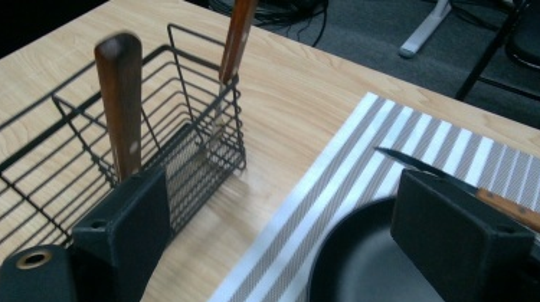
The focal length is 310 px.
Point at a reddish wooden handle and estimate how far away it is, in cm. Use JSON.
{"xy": [117, 52], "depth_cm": 10.8}
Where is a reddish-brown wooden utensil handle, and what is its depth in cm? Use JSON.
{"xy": [532, 219], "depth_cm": 28.1}
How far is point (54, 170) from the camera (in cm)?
35.2
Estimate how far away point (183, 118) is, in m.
0.384
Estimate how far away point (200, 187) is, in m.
0.325
